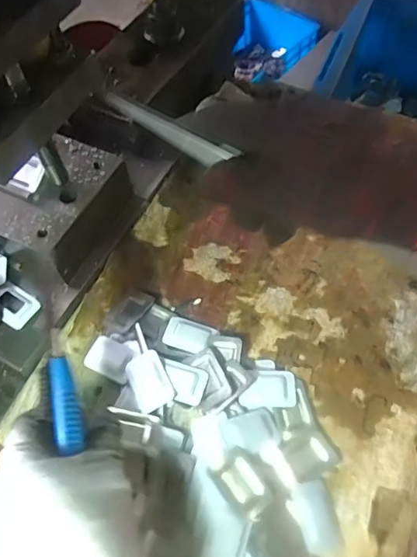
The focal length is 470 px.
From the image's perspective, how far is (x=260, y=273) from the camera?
1.270 feet

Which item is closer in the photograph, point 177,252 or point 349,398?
point 349,398

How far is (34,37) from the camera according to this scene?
27.1 cm

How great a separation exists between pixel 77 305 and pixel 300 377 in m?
0.175

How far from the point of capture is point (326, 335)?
360 millimetres

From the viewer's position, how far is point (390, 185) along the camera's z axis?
262 millimetres

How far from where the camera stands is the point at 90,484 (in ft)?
0.798

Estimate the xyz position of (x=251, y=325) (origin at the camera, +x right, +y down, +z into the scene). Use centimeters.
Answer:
(3.3, 3.6, 36.2)

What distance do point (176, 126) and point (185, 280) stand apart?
0.123 meters

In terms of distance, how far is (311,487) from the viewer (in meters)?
0.301

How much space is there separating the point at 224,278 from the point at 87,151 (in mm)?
148

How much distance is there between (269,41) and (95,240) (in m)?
1.502

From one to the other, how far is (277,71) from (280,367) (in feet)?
4.214

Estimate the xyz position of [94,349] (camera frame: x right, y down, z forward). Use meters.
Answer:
(-0.086, 0.054, 0.355)

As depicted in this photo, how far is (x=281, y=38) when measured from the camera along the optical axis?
1.611 metres

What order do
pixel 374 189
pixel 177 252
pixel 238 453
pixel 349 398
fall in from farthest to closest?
1. pixel 177 252
2. pixel 349 398
3. pixel 238 453
4. pixel 374 189

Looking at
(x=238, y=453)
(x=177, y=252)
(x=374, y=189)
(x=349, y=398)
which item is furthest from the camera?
(x=177, y=252)

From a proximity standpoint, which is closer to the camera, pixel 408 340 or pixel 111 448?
pixel 111 448

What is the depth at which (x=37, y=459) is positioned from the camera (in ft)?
0.797

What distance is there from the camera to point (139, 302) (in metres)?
0.376

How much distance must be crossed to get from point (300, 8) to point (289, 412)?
1.626 metres

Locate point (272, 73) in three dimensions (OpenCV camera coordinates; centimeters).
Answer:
(19.1, -60.7, 141.4)
